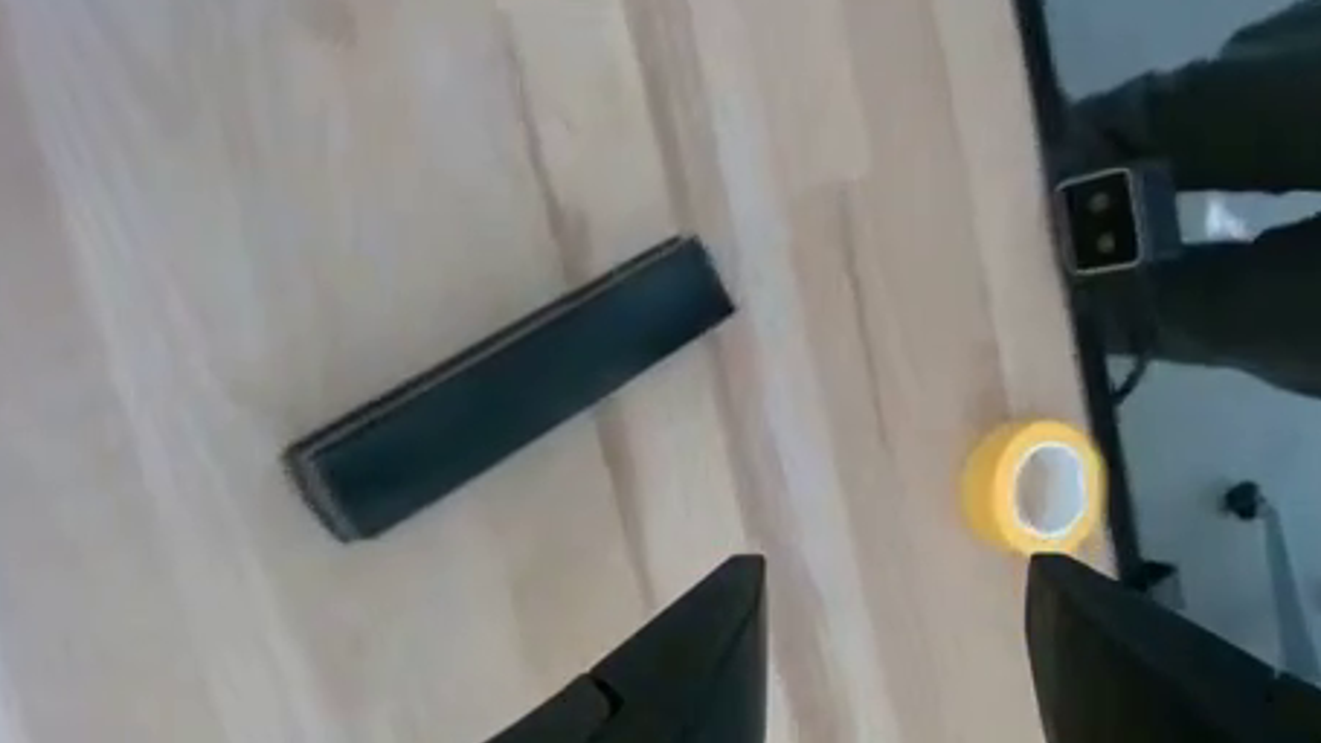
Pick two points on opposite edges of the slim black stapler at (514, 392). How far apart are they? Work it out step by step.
Physical size ≈ 3.4 cm
Edge pixels: (485, 339), (538, 435)
Size in pixels = √((538 - 485)² + (435 - 339)²) = 110 px
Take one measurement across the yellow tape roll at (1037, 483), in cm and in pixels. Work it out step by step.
Physical size ≈ 6.7 cm
Edge pixels: (962, 487), (1104, 487)
Size in pixels = 1104 - 962 = 142 px
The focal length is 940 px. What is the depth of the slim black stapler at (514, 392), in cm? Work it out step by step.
Depth = focal length · physical size / size in pixels = 940 · 3.4 / 110 = 29.1 cm
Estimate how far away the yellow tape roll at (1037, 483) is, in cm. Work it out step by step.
Depth = focal length · physical size / size in pixels = 940 · 6.7 / 142 = 44.4 cm
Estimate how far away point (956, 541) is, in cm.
42.4
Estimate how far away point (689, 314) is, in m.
0.321
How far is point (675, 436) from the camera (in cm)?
36.3
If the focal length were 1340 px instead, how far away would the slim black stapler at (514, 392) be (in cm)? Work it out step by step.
Depth = focal length · physical size / size in pixels = 1340 · 3.4 / 110 = 41.4 cm
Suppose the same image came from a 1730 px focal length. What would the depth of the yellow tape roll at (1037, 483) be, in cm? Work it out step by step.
Depth = focal length · physical size / size in pixels = 1730 · 6.7 / 142 = 81.6 cm
